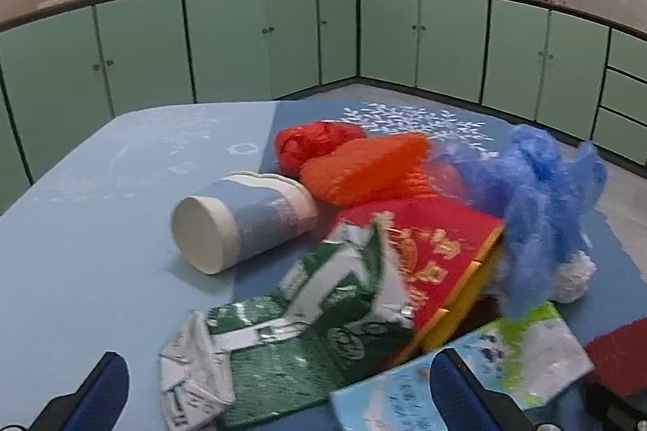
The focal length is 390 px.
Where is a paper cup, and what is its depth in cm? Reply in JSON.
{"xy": [241, 230], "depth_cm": 22.6}
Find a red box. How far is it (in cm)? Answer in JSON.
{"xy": [433, 255], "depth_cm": 16.9}
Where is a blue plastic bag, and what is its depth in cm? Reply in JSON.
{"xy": [533, 204], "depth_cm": 14.0}
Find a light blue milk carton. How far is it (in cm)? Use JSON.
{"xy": [414, 419], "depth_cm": 13.3}
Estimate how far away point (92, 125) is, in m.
1.458
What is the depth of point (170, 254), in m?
0.264
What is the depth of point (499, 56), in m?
1.772
